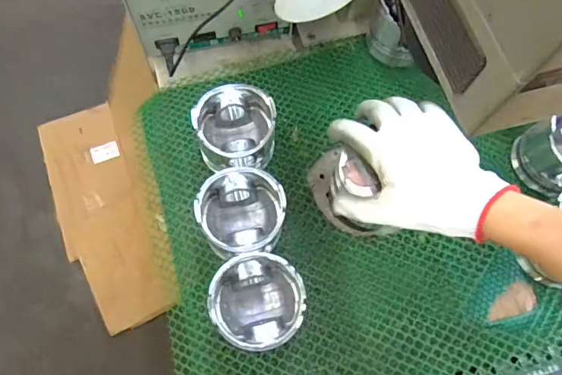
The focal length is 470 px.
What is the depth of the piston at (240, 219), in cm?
50.2
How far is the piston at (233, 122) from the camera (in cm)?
54.3
